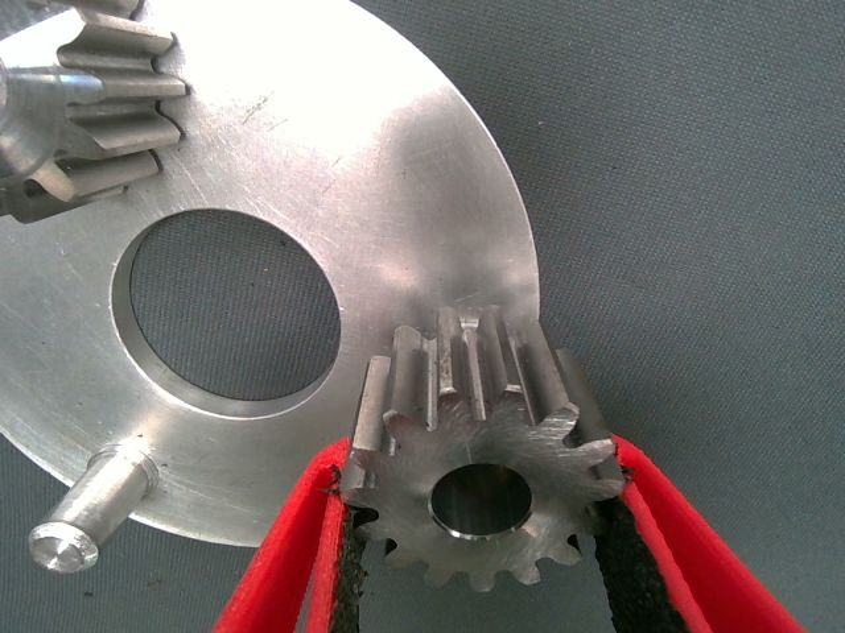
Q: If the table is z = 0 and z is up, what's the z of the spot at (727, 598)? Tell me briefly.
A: Its height is 3 inches.
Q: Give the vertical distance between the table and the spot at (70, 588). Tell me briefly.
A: It's 0 inches up.
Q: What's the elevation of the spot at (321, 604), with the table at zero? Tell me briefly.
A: Its height is 3 inches.
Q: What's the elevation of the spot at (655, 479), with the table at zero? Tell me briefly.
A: It's 2 inches up.
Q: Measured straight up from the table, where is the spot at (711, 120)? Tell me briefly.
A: Its height is 0 inches.
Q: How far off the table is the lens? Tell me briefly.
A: The camera is at 4 inches.
